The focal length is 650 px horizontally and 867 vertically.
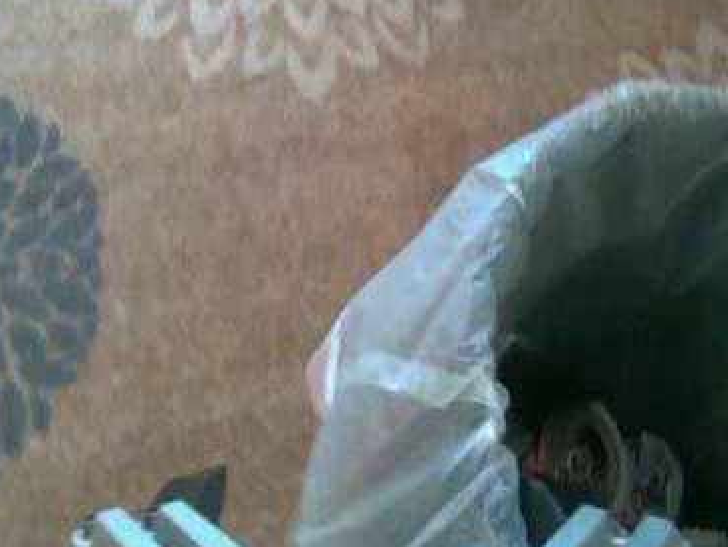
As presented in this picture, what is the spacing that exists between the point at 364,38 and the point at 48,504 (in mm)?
380

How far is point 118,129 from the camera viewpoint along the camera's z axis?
0.523 m

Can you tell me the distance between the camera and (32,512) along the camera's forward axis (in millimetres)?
422

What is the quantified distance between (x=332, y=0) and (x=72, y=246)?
280 mm

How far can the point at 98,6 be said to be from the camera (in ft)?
1.845

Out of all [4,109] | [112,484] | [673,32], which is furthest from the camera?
[673,32]

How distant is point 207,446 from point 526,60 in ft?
1.249

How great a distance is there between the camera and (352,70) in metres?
0.566

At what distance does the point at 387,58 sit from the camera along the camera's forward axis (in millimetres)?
575

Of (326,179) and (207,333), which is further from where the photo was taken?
(326,179)

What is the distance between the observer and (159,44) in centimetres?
55.8

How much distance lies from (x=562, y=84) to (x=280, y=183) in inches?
10.51

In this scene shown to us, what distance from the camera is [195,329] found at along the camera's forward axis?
1.554ft

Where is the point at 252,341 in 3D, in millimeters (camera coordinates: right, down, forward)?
(-82, 38, 475)

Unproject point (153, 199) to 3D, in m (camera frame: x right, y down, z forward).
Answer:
(-0.168, -0.045, 0.507)

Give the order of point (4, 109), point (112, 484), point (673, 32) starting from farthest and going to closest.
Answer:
1. point (673, 32)
2. point (4, 109)
3. point (112, 484)

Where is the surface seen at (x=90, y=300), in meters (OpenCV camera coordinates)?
(-0.205, 0.015, 0.474)

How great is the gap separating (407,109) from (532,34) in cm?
14.2

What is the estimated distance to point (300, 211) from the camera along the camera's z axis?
0.515 m

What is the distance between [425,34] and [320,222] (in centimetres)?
17.7

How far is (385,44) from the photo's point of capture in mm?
579

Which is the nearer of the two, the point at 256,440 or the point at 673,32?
the point at 256,440
